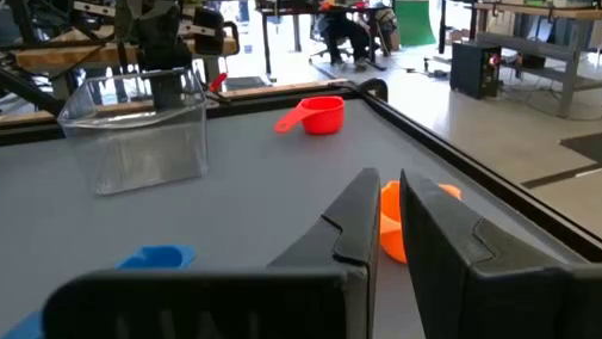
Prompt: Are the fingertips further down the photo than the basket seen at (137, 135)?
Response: Yes.

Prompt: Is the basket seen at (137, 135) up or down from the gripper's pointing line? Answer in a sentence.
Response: In the gripper's frame, the vertical direction toward the basket seen at (137, 135) is down.

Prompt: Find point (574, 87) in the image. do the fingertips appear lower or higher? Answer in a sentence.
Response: In the image, the fingertips appear lower than point (574, 87).

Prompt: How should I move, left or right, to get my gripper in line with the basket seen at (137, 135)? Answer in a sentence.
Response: The basket seen at (137, 135) is positioned to the gripper's left.

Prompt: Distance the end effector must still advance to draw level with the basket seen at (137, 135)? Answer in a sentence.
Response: In the gripper's forward direction, the gap from the tips to the basket seen at (137, 135) measures 32.4 centimetres.

